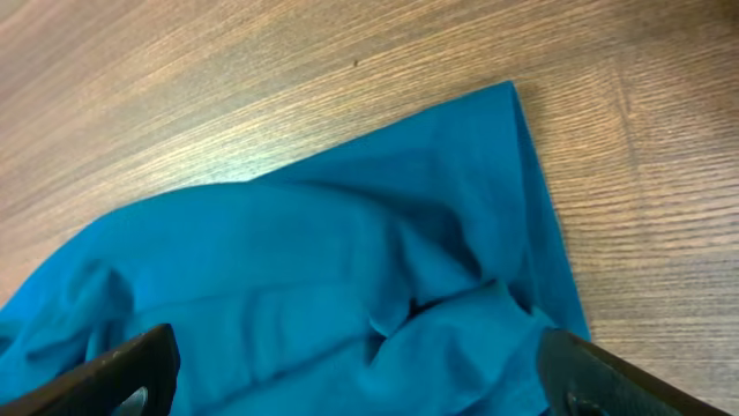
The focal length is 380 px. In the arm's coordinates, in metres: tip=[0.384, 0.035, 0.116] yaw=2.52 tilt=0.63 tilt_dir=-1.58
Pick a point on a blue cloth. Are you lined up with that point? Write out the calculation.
Blue cloth: at (355, 279)
Where the gripper would land, going straight down: (451, 286)
Offset right in the image ≈ -0.056 m
Offset up in the image ≈ 0.001 m
Image right, in the arm's axes = (cos(yaw), sin(yaw)) = (cos(2.52), sin(2.52)) = (-0.813, 0.582)
Image up, in the arm's axes = (-sin(yaw), cos(yaw)) = (-0.582, -0.813)
Move = offset right × image right + offset up × image up = -0.056 × (-0.813, 0.582) + 0.001 × (-0.582, -0.813) = (0.045, -0.033) m
Target = tip + move = (0.384, 0.035) + (0.045, -0.033) = (0.429, 0.002) m
Length of the move = √(0.045² + (-0.033)²) = 0.056 m
Lined up (within 0.02 m)? 0.056 ≥ 0.02, so no
